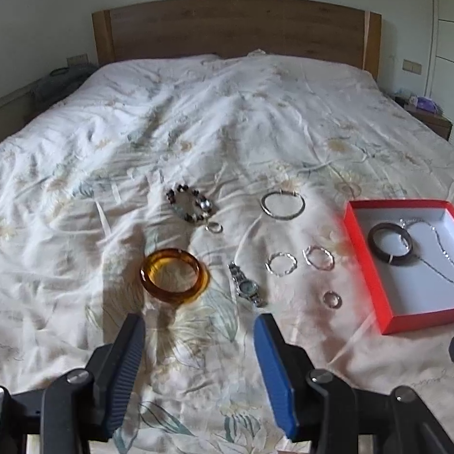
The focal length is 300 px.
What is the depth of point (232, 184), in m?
0.488
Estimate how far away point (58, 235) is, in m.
0.388
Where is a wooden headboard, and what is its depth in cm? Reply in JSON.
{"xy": [234, 33], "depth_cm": 147.4}
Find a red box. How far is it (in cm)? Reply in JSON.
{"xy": [443, 318], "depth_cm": 24.9}
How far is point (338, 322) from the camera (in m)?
0.298
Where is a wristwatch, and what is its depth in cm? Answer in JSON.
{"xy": [246, 289], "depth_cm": 33.8}
